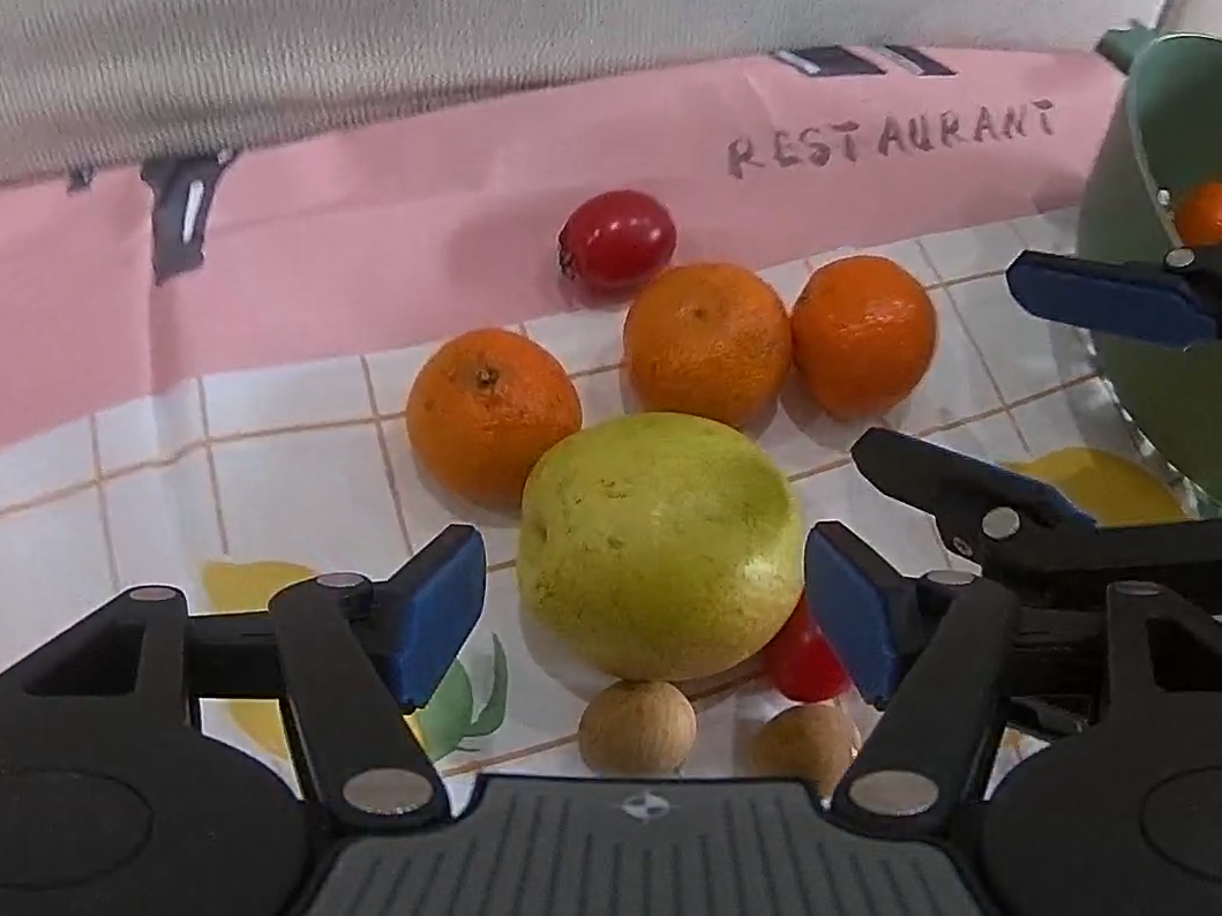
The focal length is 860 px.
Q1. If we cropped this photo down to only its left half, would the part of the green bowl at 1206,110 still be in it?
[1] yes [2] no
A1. [2]

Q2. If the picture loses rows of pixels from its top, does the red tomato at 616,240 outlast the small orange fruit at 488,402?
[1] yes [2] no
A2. [2]

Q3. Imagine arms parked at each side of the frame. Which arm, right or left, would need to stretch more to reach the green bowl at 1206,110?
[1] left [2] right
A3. [1]

